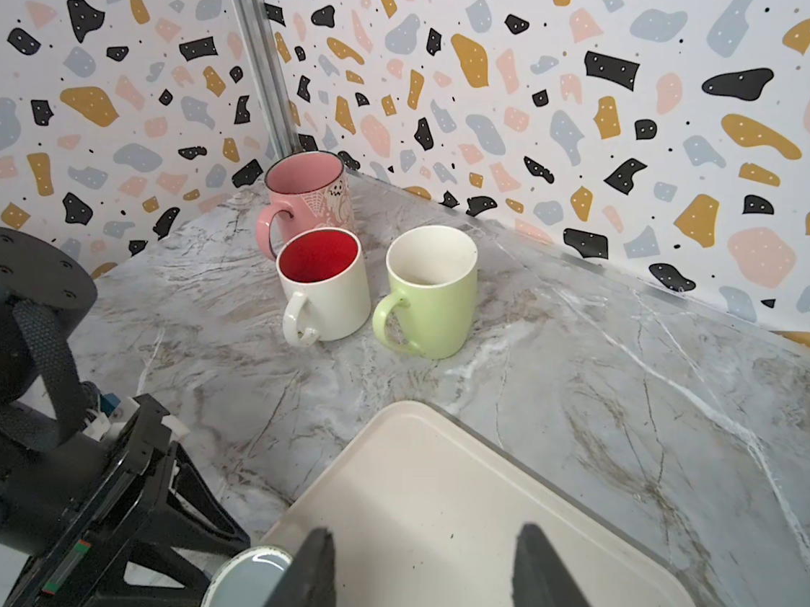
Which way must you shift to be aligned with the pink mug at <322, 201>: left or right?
Left

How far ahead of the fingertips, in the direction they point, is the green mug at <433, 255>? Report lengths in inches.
Approx. 14.4 inches

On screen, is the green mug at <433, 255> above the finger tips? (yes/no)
Yes

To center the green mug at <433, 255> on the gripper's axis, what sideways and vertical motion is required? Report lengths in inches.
Right by 0.1 inches / down by 4.1 inches

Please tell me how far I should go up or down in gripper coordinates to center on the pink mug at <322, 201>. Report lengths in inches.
Down by 2.9 inches

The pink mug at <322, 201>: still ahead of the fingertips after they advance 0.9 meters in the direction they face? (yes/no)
No

